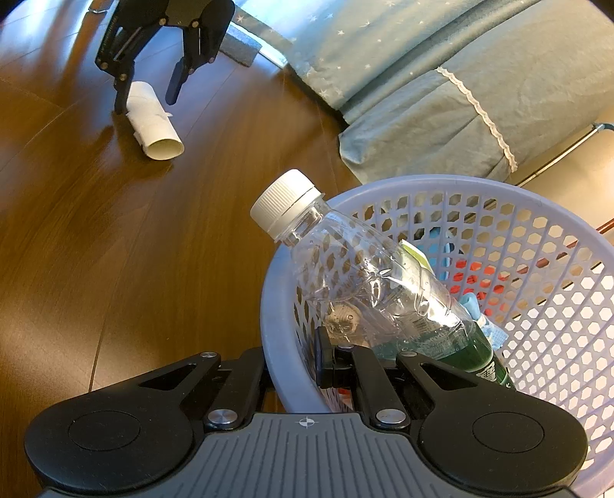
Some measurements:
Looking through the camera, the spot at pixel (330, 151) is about 0.697 meters away.
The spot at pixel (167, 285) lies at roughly 0.178 meters from the camera.
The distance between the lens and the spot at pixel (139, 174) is 0.204 meters.
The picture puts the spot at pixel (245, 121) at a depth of 0.415 meters.
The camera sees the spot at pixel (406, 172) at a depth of 0.697 meters.
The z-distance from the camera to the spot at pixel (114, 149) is 0.188 meters.
